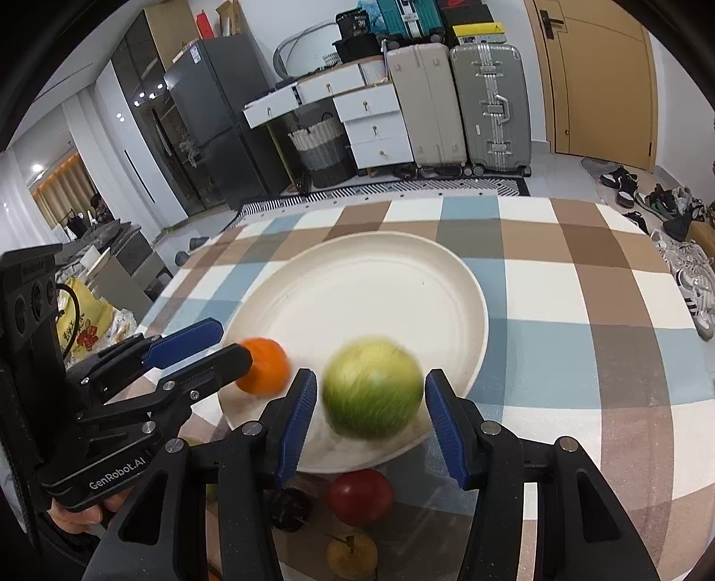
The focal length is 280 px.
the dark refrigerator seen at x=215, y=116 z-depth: 138 centimetres
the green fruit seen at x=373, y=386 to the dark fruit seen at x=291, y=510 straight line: 9 centimetres
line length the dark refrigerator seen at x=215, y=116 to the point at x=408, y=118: 139 centimetres
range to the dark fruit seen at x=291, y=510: 12 centimetres
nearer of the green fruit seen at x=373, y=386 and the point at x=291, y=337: The green fruit seen at x=373, y=386
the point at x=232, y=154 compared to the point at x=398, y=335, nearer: The point at x=398, y=335
